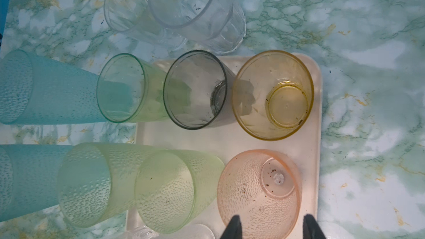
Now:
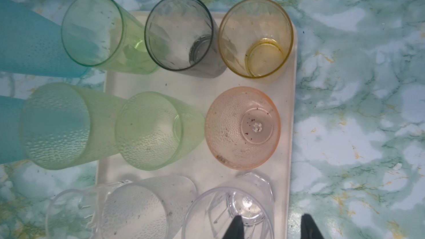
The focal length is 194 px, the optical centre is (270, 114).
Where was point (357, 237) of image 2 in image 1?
out of view
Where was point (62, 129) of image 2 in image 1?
[88, 187]
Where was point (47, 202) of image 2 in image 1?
[88, 236]
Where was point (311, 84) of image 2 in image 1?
[340, 130]
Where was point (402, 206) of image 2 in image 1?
out of view
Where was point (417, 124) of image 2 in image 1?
out of view
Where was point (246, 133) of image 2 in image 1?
[267, 184]
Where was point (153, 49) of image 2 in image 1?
[171, 105]
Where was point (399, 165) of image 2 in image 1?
out of view
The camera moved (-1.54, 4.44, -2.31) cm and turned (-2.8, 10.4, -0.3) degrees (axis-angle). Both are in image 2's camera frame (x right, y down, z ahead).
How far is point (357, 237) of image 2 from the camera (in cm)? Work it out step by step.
Match in image 1: out of view, so can't triangulate
Depth by eye ~ 24.4 cm
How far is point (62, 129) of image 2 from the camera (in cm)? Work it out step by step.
Match in image 1: (88, 187)
Lens distortion: small, but non-square pixels can throw off triangulation
Depth by eye ~ 17.9 cm
